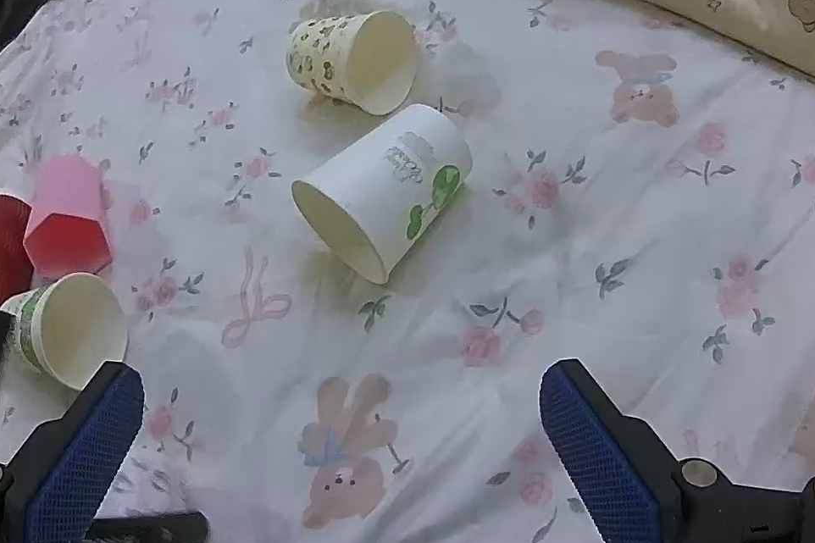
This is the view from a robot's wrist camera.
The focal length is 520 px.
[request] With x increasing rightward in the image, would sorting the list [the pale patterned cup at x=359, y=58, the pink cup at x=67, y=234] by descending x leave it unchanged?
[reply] yes
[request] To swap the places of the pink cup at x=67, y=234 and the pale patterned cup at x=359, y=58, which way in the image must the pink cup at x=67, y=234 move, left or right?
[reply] right
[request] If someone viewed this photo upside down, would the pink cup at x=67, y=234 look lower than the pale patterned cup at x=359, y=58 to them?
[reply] no
